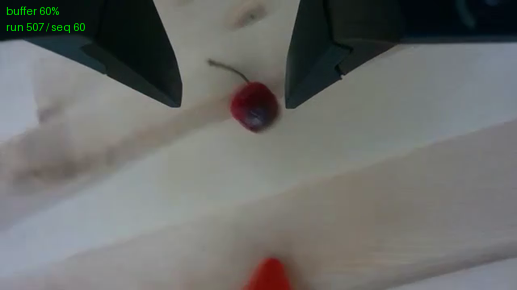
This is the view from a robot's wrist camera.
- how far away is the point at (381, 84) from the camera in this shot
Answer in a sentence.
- The camera is separated from the point at (381, 84) by 0.120 metres.
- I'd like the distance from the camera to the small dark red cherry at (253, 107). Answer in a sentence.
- The small dark red cherry at (253, 107) has a depth from the camera of 0.116 metres.
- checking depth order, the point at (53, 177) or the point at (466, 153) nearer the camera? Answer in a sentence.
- Between the point at (53, 177) and the point at (466, 153), the one closer to the camera is the point at (466, 153).
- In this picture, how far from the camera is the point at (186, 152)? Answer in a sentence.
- The point at (186, 152) is at a depth of 0.143 metres.
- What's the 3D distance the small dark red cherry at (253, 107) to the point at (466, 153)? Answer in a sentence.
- A string stretched from the small dark red cherry at (253, 107) to the point at (466, 153) would measure 0.092 metres.
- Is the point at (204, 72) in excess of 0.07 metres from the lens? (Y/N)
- Y
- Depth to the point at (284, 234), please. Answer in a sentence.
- The camera is separated from the point at (284, 234) by 0.125 metres.
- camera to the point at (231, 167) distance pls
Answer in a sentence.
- Seen from the camera, the point at (231, 167) lies at a depth of 0.135 metres.
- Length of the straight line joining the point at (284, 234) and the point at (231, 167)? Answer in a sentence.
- The Euclidean distance from the point at (284, 234) to the point at (231, 167) measures 0.042 metres.
